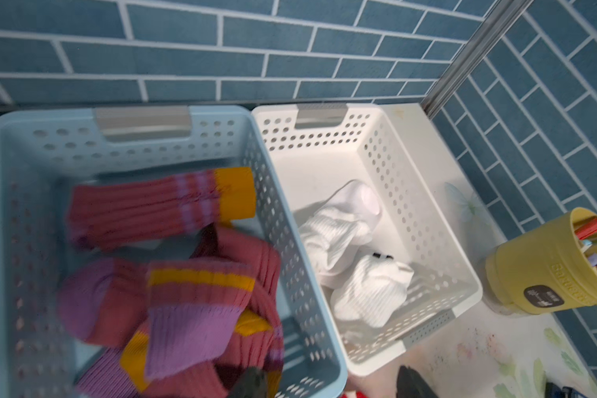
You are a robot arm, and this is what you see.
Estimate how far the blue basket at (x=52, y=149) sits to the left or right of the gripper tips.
Just about 10.0 inches to the left.
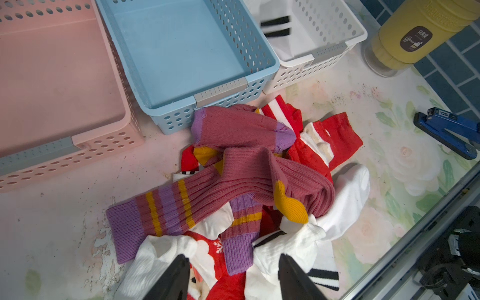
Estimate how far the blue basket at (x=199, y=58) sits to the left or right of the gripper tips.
Just about 2.8 inches to the left.
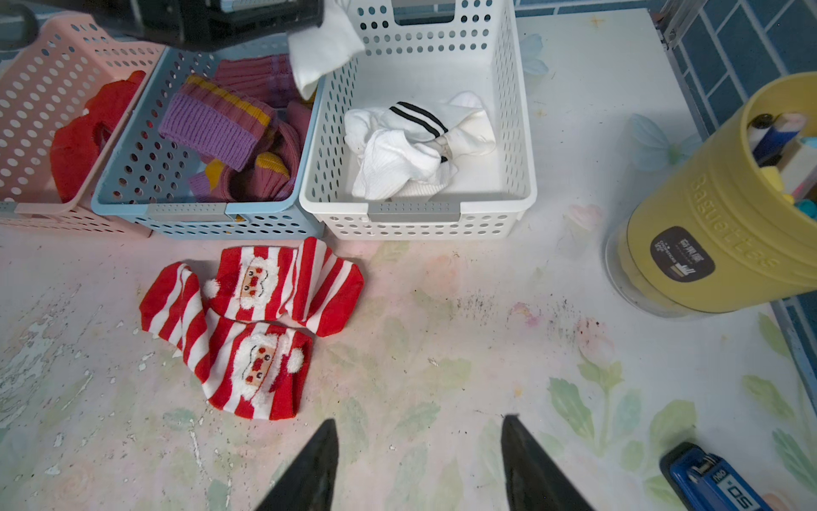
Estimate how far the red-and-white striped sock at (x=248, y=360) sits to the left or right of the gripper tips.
Just about 6.4 inches to the left.
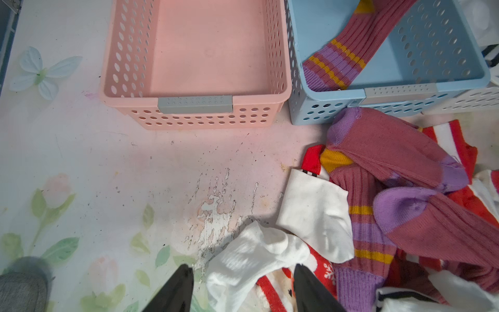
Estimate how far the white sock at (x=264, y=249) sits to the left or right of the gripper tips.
Just about 0.9 inches to the right.
